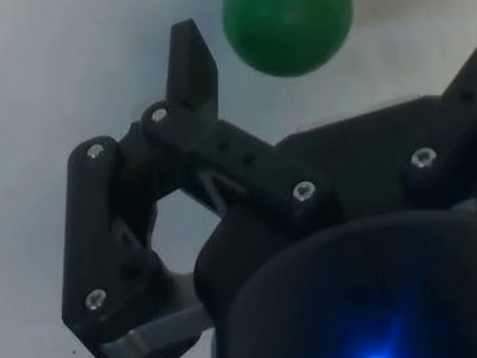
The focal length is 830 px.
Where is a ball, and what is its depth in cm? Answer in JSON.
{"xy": [289, 10], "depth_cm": 26.0}
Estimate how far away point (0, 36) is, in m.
0.322
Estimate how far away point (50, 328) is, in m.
0.442
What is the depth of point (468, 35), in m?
0.308
